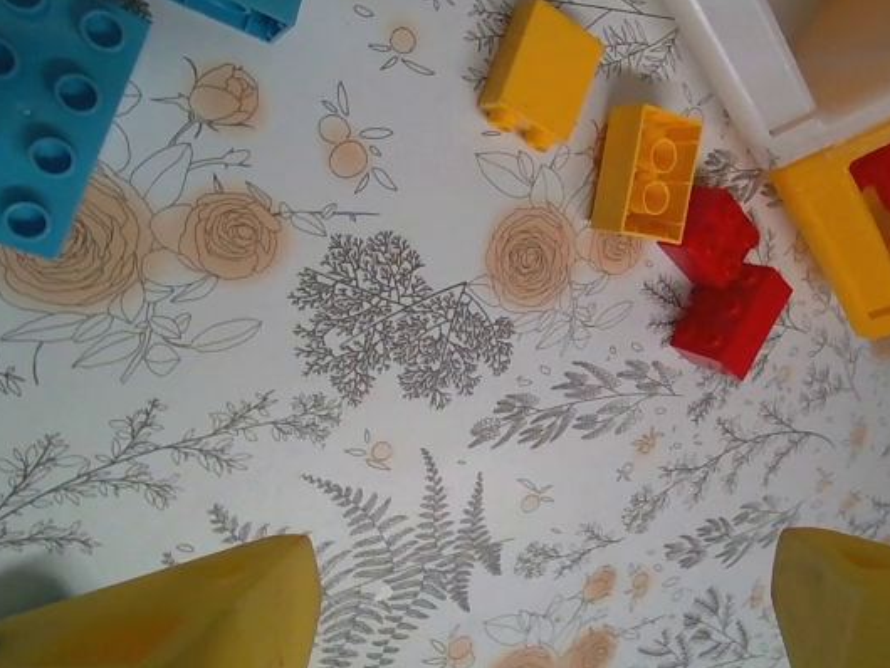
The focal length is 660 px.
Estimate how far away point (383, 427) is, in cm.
23.4
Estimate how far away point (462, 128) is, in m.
0.227
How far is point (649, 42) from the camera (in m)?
0.260
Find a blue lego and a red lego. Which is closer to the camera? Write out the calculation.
Blue lego: pixel (66, 47), depth ≈ 15.0 cm
Red lego: pixel (726, 324), depth ≈ 28.1 cm
Depths: 15.0 < 28.1
Answer: blue lego
